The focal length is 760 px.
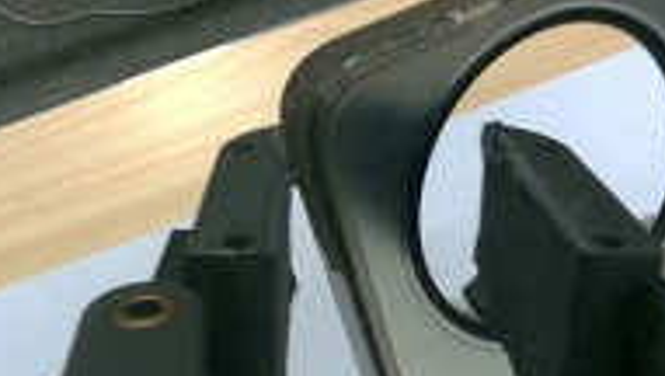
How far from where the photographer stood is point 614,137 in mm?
262

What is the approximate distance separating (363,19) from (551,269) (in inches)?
10.84

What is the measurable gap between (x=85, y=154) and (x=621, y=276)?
0.271m

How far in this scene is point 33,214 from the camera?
295mm

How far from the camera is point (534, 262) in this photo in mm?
85

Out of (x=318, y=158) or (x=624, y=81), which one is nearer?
(x=318, y=158)

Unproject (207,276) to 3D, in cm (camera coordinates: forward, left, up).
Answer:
(7.7, 1.3, -0.9)

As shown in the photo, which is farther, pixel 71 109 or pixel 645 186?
pixel 71 109

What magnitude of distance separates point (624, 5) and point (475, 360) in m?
0.054

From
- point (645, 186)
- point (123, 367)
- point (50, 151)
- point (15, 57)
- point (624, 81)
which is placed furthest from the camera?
point (15, 57)

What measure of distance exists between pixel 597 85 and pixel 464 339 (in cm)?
20.6

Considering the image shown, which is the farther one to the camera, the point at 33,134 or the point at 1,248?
the point at 33,134

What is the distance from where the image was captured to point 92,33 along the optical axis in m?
1.350

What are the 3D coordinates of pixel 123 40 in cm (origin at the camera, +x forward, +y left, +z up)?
(132.9, 37.3, 26.4)

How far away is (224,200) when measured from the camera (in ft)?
0.285

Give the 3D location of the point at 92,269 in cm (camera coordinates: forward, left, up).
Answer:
(25.5, 8.1, -2.7)

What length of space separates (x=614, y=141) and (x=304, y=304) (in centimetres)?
12.1

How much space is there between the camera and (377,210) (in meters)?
0.097

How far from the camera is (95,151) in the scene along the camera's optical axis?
0.311 m

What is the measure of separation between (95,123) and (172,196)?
0.058 meters

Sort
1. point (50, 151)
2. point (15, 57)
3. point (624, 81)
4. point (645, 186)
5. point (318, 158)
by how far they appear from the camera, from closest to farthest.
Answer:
point (318, 158)
point (645, 186)
point (624, 81)
point (50, 151)
point (15, 57)

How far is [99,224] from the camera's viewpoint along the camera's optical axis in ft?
0.946

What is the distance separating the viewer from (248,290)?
3.04 inches
